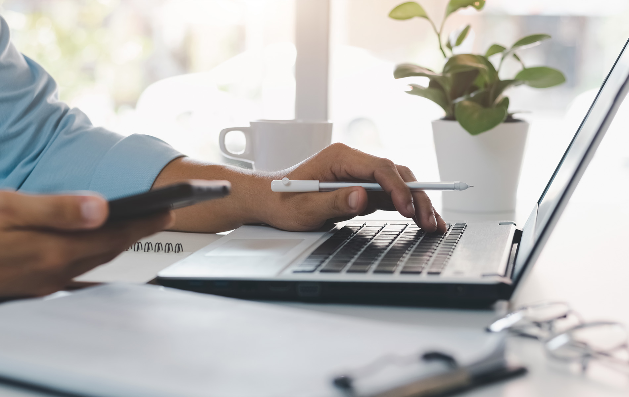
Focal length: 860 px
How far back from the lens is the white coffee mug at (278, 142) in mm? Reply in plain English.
The white coffee mug at (278, 142) sits 893mm from the camera.
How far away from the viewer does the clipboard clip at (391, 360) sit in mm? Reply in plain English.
The picture puts the clipboard clip at (391, 360) at a depth of 414mm.
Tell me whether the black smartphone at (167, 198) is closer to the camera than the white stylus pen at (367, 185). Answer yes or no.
Yes.
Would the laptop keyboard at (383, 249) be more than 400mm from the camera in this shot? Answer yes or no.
Yes.
